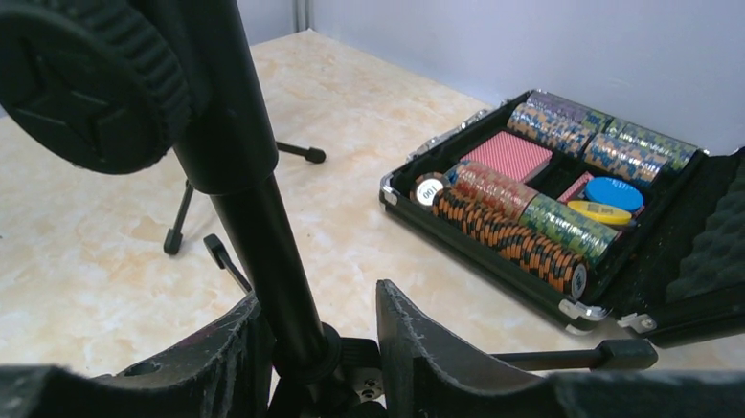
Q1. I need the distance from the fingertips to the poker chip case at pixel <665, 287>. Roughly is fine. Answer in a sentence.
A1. Measured from the fingertips, the poker chip case is 27 cm away.

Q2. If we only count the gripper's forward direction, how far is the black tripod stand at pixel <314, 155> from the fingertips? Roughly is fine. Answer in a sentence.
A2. Looking down the gripper's axis, the fingertips are behind the black tripod stand at pixel <314, 155> by 28 cm.

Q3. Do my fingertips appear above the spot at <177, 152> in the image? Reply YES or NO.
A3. NO.

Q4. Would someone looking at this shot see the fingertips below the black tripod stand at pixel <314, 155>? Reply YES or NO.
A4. YES.

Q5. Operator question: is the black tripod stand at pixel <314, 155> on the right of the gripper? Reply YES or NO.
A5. NO.

